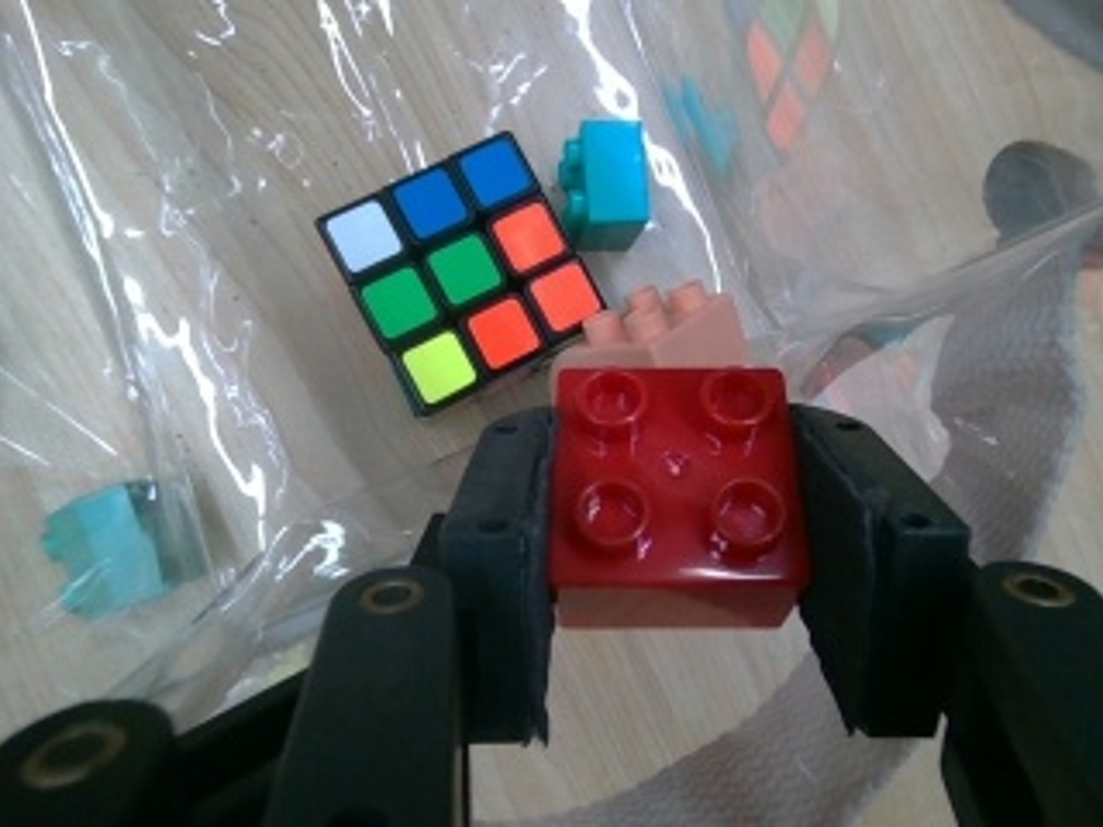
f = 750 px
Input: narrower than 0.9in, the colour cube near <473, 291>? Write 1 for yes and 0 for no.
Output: 0
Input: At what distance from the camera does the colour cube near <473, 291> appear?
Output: approximately 0.19m
